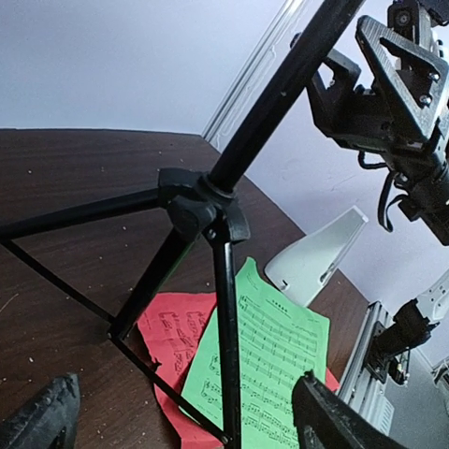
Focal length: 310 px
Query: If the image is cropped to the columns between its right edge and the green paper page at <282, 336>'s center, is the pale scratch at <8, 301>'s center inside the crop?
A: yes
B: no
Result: B
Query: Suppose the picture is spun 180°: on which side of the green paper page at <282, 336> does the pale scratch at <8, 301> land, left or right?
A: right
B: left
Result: A
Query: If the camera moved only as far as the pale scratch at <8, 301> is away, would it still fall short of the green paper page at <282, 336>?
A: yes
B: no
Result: A
